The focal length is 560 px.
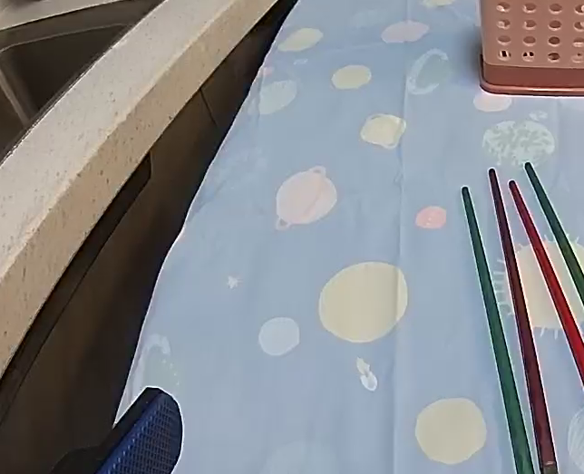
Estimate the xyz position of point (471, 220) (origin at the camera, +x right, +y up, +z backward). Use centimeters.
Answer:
(10.9, 1.0, -32.7)

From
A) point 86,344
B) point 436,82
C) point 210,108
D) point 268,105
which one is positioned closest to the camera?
point 86,344

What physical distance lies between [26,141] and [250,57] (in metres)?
0.254

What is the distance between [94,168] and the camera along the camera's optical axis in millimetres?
389

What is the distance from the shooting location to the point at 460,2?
20.47 inches

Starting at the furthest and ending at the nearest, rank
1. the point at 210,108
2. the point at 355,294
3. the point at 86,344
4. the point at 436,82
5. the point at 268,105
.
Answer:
the point at 210,108 > the point at 268,105 > the point at 436,82 > the point at 86,344 > the point at 355,294

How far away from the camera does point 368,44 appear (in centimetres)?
49.8

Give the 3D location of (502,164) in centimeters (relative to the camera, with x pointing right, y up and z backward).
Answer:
(14.0, 4.9, -35.3)

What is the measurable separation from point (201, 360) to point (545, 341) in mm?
190

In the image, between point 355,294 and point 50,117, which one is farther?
point 50,117

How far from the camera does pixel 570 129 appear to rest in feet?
1.178

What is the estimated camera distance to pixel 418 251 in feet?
1.066

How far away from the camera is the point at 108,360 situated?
41.2 cm

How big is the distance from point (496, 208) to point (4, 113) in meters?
0.727

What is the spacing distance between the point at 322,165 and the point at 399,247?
98 millimetres

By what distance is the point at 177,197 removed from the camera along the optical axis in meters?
0.484

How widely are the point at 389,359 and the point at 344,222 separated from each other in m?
0.105

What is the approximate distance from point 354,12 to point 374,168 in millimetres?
258

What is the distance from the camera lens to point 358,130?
414 millimetres

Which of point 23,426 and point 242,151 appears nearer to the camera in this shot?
point 23,426

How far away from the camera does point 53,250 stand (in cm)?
36.0

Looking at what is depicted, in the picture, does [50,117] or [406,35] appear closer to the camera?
[50,117]

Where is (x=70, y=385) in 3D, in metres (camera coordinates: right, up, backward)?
(-0.164, -0.106, -0.374)
